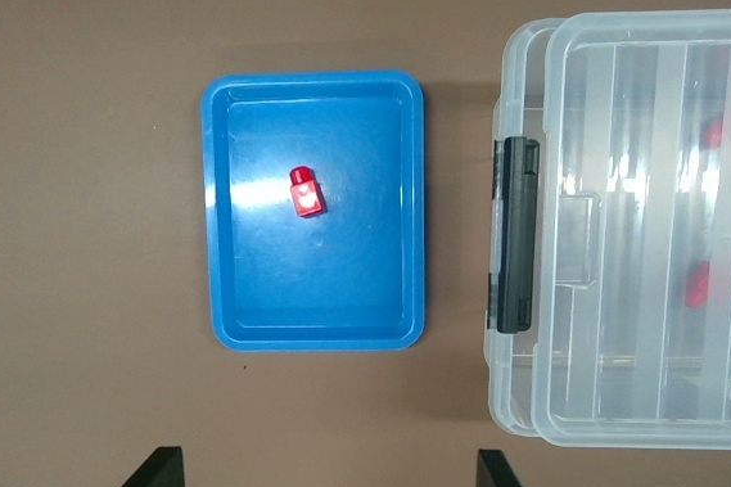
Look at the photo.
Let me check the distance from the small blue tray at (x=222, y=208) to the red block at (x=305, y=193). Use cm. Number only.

10.6

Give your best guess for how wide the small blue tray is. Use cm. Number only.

26.5

